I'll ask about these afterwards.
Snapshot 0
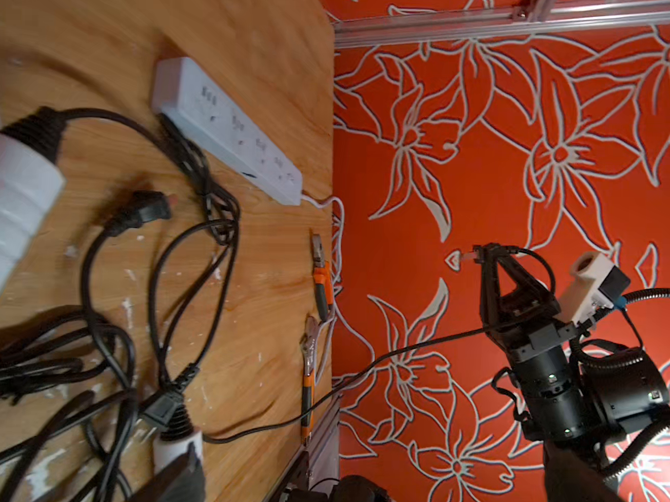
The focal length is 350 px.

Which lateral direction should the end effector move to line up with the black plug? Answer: left
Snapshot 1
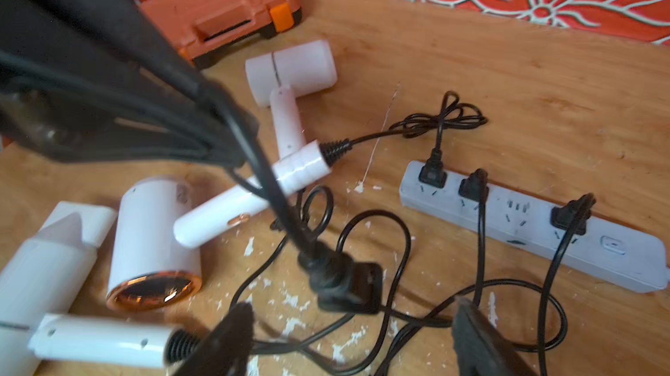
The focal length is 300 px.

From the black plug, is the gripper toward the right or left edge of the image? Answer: left
